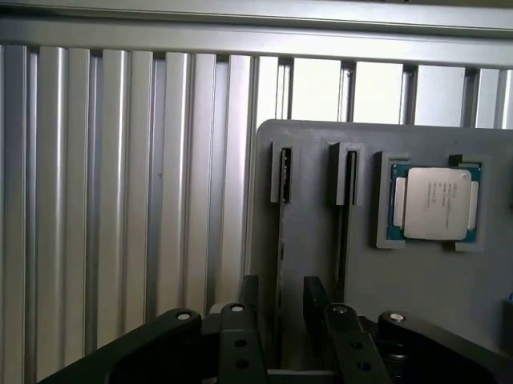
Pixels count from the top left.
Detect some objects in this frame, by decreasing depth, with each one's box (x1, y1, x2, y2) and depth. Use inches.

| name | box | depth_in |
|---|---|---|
| gray plastic tray | [250, 121, 513, 369] | 7.7 |
| silver CPU processor | [394, 167, 479, 241] | 7.1 |

